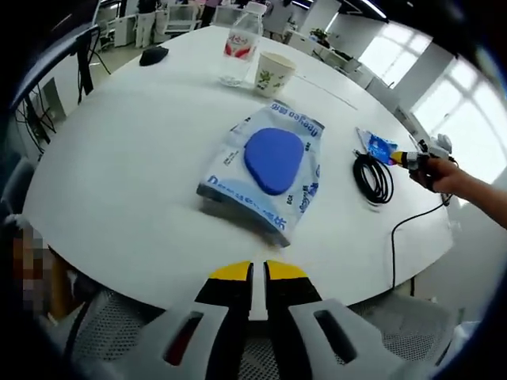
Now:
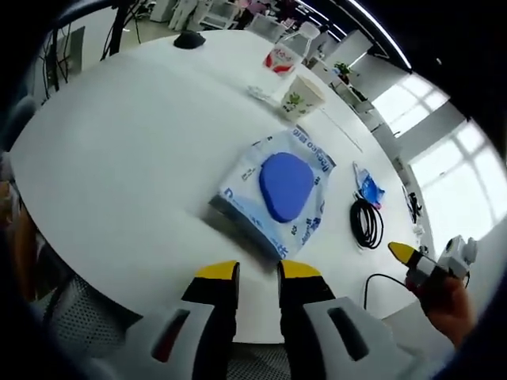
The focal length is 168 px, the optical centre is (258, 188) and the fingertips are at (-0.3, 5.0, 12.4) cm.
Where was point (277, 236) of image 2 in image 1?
[272, 209]
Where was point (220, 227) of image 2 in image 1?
[219, 214]
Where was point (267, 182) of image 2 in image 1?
[252, 161]
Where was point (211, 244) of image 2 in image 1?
[212, 230]
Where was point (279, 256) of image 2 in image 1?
[275, 229]
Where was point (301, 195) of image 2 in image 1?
[292, 164]
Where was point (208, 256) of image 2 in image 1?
[212, 243]
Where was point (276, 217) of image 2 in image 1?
[268, 191]
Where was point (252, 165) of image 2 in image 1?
[234, 149]
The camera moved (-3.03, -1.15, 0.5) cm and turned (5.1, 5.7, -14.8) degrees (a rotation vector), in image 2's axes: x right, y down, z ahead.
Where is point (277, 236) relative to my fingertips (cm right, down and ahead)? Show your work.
Same point in image 1: (272, 209)
Lens distortion: small
Without the rotation = (272, 209) rotated by (-5.1, -5.7, 14.8) degrees = (248, 225)
Disparity in x = 248 - 277 = -29 px
Pixels from centre = 248 - 258 = -10 px
Depth = (focal length * move right - pixels from centre * move ahead) / disparity = (168 * (-3.03) - (-10) * 0.5) / (-29) = (-509.04 - (-5)) / (-29) = -504.04 / (-29) = 17.4 cm
Right of the camera: about 2.1 cm
Down from the camera: about 5.2 cm
Offset = (right, down, depth) - fingertips = (2.1, 5.2, 17.4) - (-0.3, 5.0, 12.4) = (2.4, 0.2, 5.0) cm
Between the fingers? no
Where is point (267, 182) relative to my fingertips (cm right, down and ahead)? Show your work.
Same point in image 1: (252, 161)
Lens distortion: small
Without the rotation = (252, 161) rotated by (-5.1, -5.7, 14.8) degrees = (241, 173)
Disparity in x = 241 - 267 = -26 px
Pixels from centre = 241 - 258 = -17 px
Depth = (focal length * move right - pixels from centre * move ahead) / disparity = (168 * (-3.03) - (-17) * 0.5) / (-26) = (-509.04 - (-8.5)) / (-26) = -500.54 / (-26) = 19.3 cm
Right of the camera = (x - centre x) * depth / focal length = (267 - 258) * 19.3 / 168 = 1.0 cm
Down from the camera = (y - centre y) * depth / focal length = (182 - 188) * 19.3 / 168 = -0.7 cm
Offset = (right, down, depth) - fingertips = (1.0, -0.7, 19.3) - (-0.3, 5.0, 12.4) = (1.3, -5.7, 6.9) cm
Between the fingers? no
